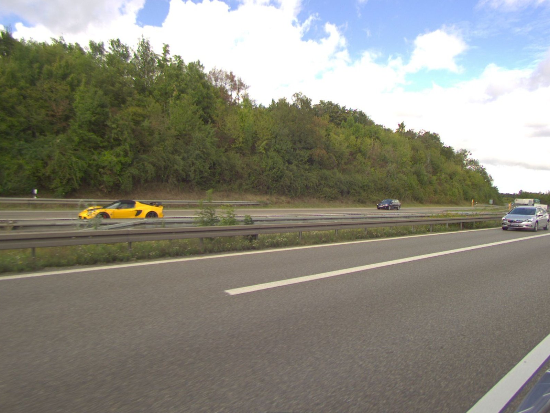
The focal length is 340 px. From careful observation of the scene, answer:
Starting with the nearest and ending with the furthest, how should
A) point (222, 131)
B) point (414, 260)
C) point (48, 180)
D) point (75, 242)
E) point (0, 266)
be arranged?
point (0, 266)
point (75, 242)
point (414, 260)
point (48, 180)
point (222, 131)

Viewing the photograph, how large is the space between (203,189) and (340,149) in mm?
32083

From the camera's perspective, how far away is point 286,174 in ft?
145

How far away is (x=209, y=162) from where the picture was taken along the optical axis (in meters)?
36.7

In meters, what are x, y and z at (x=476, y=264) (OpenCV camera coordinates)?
(4.95, 1.36, 8.24)

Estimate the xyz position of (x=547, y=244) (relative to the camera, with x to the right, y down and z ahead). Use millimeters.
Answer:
(10442, 1389, 12810)

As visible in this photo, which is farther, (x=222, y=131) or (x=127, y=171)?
(x=222, y=131)

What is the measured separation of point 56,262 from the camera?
7.74 metres

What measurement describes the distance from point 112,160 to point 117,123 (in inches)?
141

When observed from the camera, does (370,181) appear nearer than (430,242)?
No

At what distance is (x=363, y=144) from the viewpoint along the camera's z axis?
238ft

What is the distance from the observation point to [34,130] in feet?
93.1

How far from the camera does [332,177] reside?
173ft

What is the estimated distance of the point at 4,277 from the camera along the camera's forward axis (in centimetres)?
661

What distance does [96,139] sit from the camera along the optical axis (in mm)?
28924

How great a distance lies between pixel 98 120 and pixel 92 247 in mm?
25530

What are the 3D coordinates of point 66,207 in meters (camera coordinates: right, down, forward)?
(-15.59, 0.03, 26.04)

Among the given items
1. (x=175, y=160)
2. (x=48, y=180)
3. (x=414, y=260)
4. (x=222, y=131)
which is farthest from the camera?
(x=222, y=131)

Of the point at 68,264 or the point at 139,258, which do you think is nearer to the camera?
the point at 68,264

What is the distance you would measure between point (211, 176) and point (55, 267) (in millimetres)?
30022

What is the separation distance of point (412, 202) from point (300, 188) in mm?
33544

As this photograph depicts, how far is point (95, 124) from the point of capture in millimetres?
30281

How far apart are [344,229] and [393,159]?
68.6 meters
